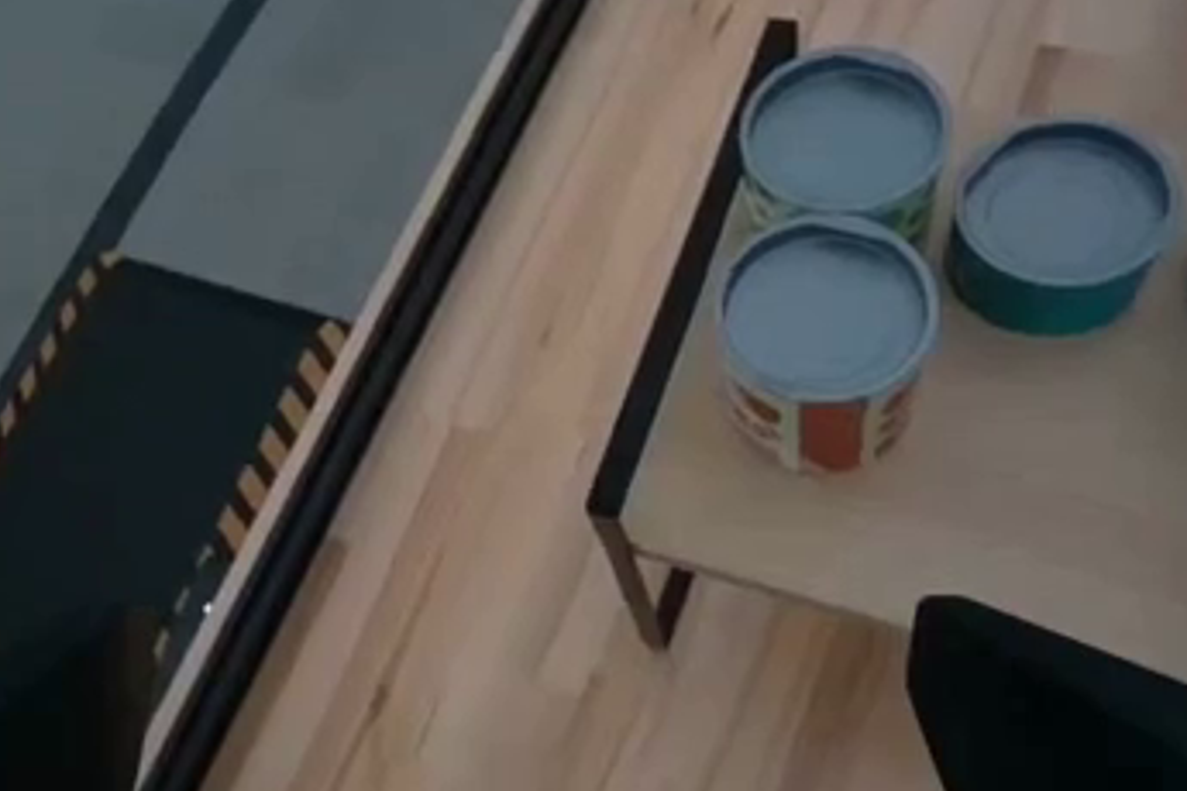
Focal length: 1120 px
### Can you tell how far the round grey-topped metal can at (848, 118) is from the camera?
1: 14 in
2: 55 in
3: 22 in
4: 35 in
1

